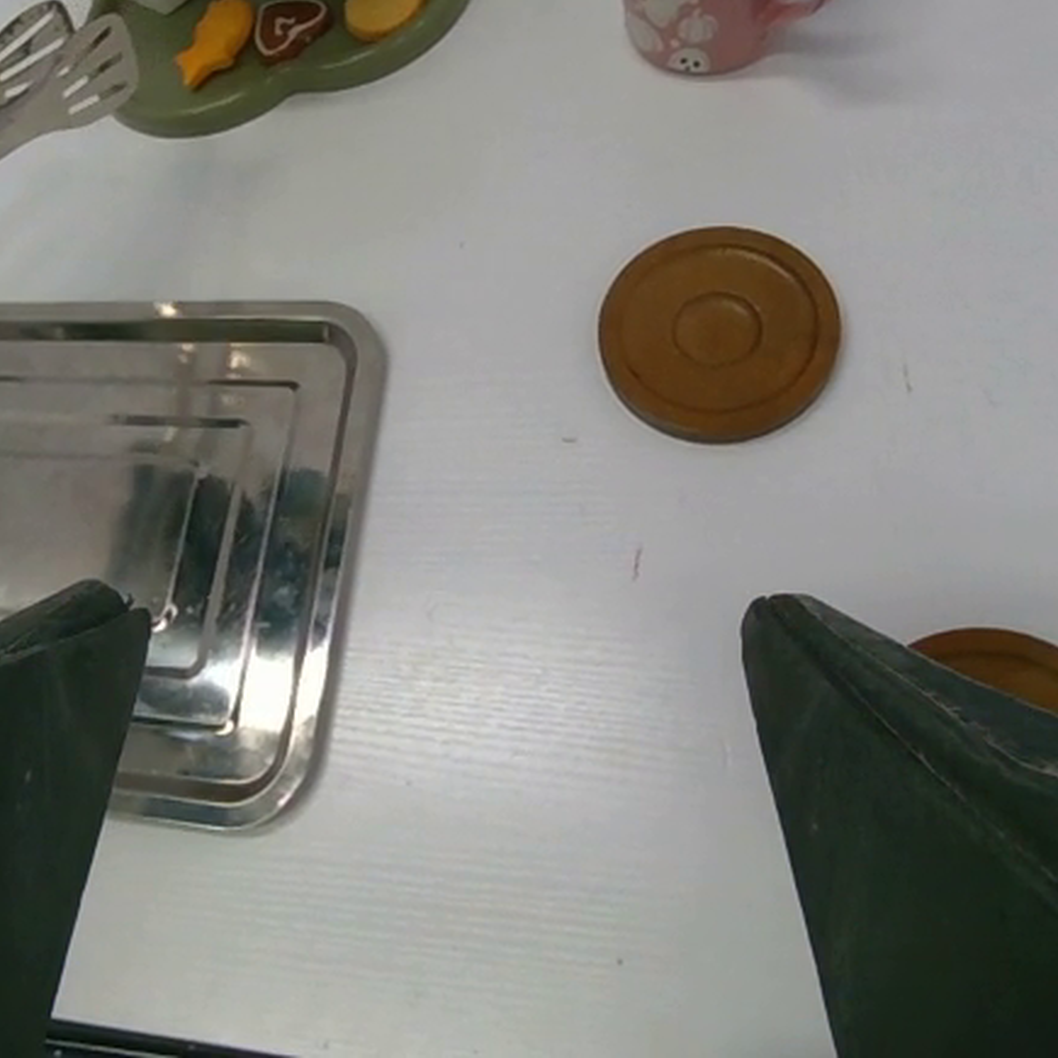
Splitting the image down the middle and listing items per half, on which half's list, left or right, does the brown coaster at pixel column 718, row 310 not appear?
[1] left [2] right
1
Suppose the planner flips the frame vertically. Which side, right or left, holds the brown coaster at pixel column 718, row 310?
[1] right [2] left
1
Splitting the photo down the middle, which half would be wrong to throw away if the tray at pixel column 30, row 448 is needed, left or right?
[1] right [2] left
2
